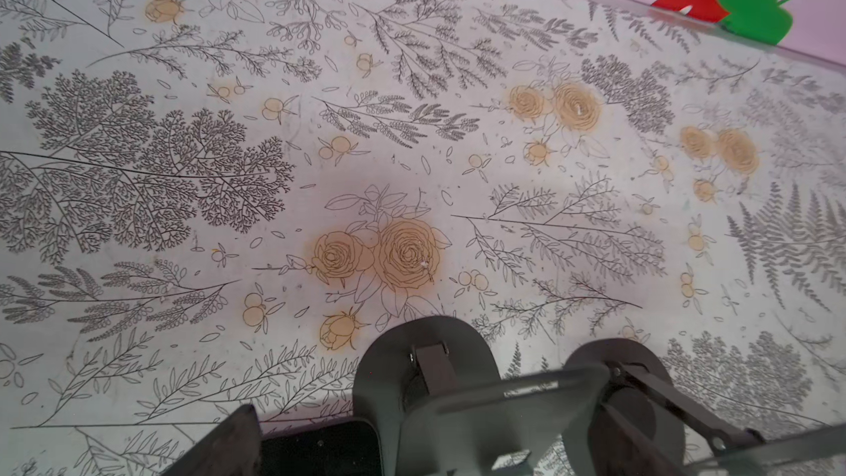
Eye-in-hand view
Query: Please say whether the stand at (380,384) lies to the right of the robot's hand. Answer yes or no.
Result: No
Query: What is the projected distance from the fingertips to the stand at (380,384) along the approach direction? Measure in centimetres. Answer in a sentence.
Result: The axial distance from the jaws to the stand at (380,384) is 6.7 cm.
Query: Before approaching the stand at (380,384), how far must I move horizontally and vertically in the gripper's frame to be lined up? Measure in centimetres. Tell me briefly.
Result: Go 2.3 cm to the left and 6.3 cm down.
